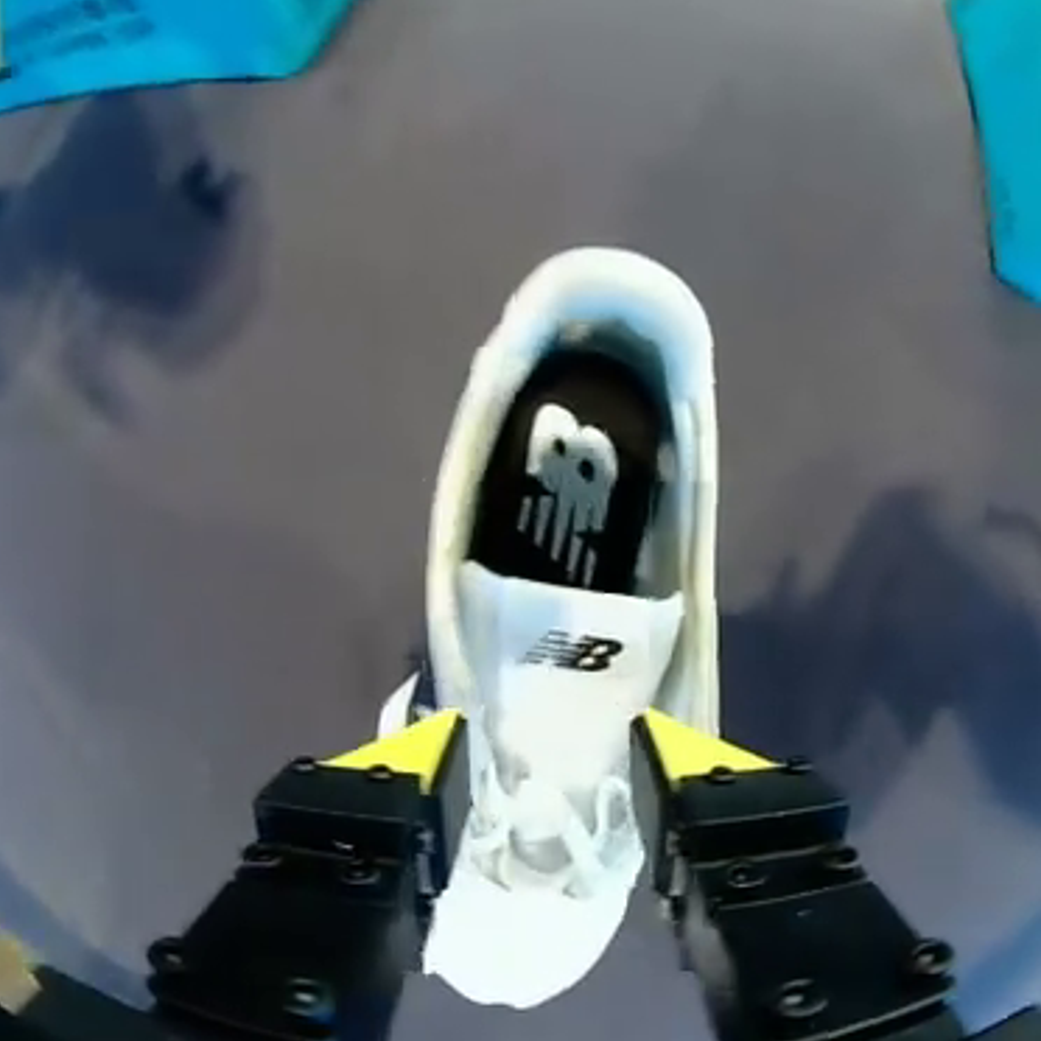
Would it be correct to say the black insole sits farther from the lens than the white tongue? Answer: yes
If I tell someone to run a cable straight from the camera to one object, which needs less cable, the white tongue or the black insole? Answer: the white tongue
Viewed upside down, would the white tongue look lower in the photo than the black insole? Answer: no
